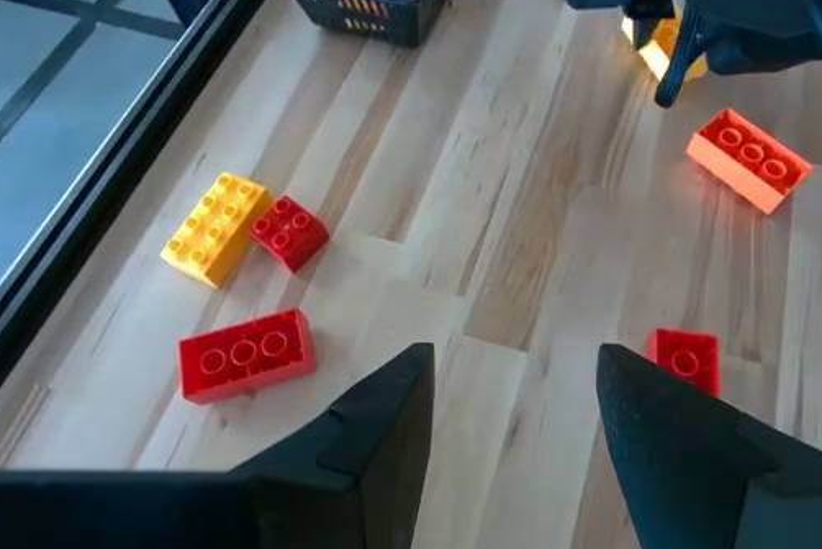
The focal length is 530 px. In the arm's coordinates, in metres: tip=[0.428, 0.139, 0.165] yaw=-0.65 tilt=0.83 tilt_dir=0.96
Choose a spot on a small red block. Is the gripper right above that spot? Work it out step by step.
Small red block: at (289, 231)
Spot straight below the gripper: (516, 478)
Gap right in the image ≈ -0.129 m
Gap up in the image ≈ 0.135 m
Image right, in the arm's axes = (cos(yaw), sin(yaw)) = (cos(-0.65), sin(-0.65)) = (0.796, -0.605)
Image up, in the arm's axes = (-sin(yaw), cos(yaw)) = (0.605, 0.796)
Move = gap right · image right + gap up · image up = -0.129 · (0.796, -0.605) + 0.135 · (0.605, 0.796) = (-0.021, 0.186) m
Goal = tip + move = (0.428, 0.139) + (-0.021, 0.186) = (0.407, 0.325) m
Distance to move = √((-0.021)² + 0.186²) = 0.187 m
Lined up (within 0.02 m)? 0.187 ≥ 0.02, so no
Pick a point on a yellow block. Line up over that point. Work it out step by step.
Yellow block: at (205, 248)
Spot straight below the gripper: (516, 478)
Gap right in the image ≈ -0.176 m
Gap up in the image ≈ 0.125 m
Image right, in the arm's axes = (cos(yaw), sin(yaw)) = (cos(-0.65), sin(-0.65)) = (0.796, -0.605)
Image up, in the arm's axes = (-sin(yaw), cos(yaw)) = (0.605, 0.796)
Move = gap right · image right + gap up · image up = -0.176 · (0.796, -0.605) + 0.125 · (0.605, 0.796) = (-0.064, 0.206) m
Goal = tip + move = (0.428, 0.139) + (-0.064, 0.206) = (0.364, 0.345) m
Distance to move = √((-0.064)² + 0.206²) = 0.216 m
Lined up to begin with (within 0.02 m)? 0.216 ≥ 0.02, so no
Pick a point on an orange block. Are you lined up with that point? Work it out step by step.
Orange block: at (732, 149)
Spot straight below the gripper: (516, 478)
Gap right in the image ≈ 0.139 m
Gap up in the image ≈ 0.187 m
Image right, in the arm's axes = (cos(yaw), sin(yaw)) = (cos(-0.65), sin(-0.65)) = (0.796, -0.605)
Image up, in the arm's axes = (-sin(yaw), cos(yaw)) = (0.605, 0.796)
Move = gap right · image right + gap up · image up = 0.139 · (0.796, -0.605) + 0.187 · (0.605, 0.796) = (0.224, 0.065) m
Goal = tip + move = (0.428, 0.139) + (0.224, 0.065) = (0.652, 0.204) m
Distance to move = √(0.224² + 0.065²) = 0.233 m
Lined up (within 0.02 m)? 0.233 ≥ 0.02, so no
